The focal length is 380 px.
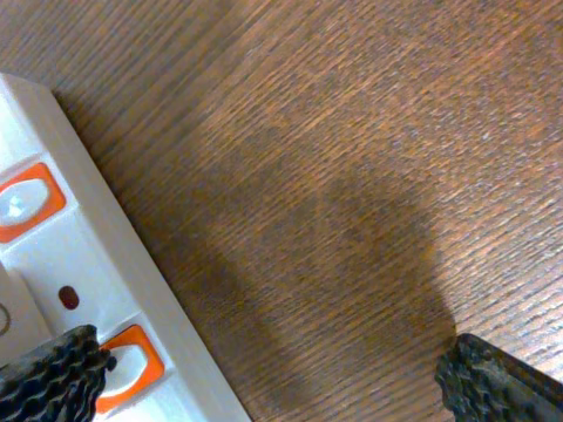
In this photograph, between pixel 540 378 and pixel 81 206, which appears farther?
pixel 81 206

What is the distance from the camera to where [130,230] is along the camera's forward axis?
0.12 meters

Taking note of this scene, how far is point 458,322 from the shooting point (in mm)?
100

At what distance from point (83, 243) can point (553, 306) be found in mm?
122

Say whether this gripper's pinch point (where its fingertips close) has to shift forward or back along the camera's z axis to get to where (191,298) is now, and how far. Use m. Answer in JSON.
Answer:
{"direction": "forward", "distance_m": 0.025}

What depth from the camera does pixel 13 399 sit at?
0.212 ft

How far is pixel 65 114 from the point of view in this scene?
0.13 meters

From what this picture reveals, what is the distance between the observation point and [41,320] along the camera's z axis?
0.319 ft

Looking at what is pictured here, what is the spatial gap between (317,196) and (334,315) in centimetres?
3.4

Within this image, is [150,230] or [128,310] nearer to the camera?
[128,310]

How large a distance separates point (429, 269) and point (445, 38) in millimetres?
60

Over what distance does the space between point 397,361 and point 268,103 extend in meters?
0.08

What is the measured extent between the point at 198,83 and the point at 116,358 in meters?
0.08

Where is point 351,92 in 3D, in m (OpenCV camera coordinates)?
(0.019, -0.033, 0.104)

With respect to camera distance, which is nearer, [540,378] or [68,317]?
[540,378]

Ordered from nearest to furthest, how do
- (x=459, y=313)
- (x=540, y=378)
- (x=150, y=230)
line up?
1. (x=540, y=378)
2. (x=459, y=313)
3. (x=150, y=230)

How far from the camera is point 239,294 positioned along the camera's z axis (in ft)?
0.38

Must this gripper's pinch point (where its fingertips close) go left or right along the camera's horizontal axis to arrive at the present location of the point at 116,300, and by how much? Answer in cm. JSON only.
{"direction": "left", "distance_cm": 4.3}

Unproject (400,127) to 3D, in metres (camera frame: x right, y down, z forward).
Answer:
(0.032, -0.022, 0.101)

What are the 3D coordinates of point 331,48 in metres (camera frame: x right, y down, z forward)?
(0.014, -0.045, 0.105)

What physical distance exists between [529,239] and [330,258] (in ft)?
0.17

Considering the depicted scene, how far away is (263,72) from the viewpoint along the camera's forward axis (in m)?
0.11

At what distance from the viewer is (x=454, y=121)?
0.10 m

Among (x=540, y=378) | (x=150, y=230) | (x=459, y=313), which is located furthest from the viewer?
(x=150, y=230)

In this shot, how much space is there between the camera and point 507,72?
3.70 inches

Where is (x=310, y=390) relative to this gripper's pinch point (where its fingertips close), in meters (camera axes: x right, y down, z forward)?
(0.009, 0.018, 0.017)

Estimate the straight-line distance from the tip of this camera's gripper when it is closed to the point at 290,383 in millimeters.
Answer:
25
